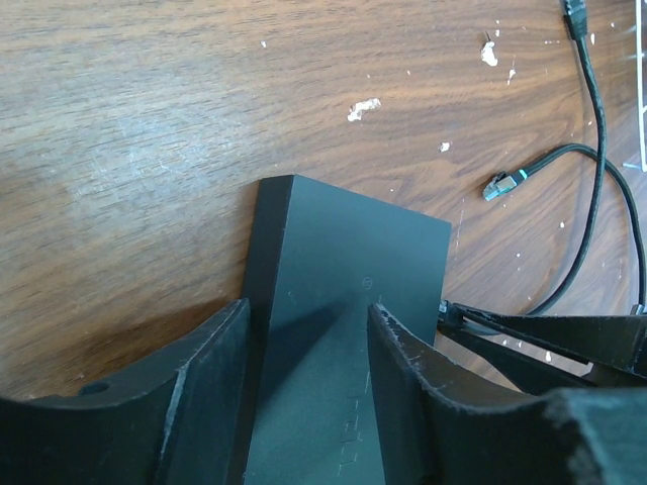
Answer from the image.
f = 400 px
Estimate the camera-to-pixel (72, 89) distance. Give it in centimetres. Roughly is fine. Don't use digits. twelve centimetres
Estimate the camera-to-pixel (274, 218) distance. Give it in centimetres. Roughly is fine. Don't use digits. fifteen centimetres
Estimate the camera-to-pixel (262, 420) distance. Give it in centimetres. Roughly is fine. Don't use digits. fourteen centimetres
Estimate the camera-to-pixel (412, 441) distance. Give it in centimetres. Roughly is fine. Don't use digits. seven centimetres
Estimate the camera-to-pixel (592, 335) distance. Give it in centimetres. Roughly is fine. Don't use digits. sixteen centimetres
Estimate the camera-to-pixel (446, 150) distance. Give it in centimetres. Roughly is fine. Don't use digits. twenty-four centimetres
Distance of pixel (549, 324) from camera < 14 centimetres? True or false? false
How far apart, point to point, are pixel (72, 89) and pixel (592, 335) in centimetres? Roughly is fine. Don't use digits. twenty-one centimetres
